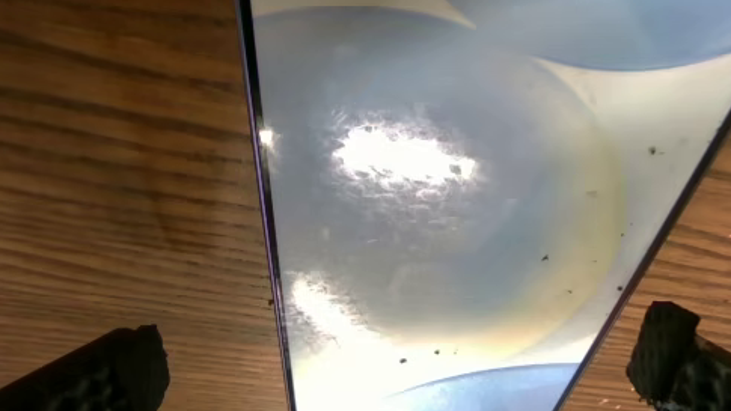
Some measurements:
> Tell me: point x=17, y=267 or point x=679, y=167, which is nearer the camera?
Point x=679, y=167.
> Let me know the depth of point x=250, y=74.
7.8 cm.
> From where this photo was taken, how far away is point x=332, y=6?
6.6 cm.
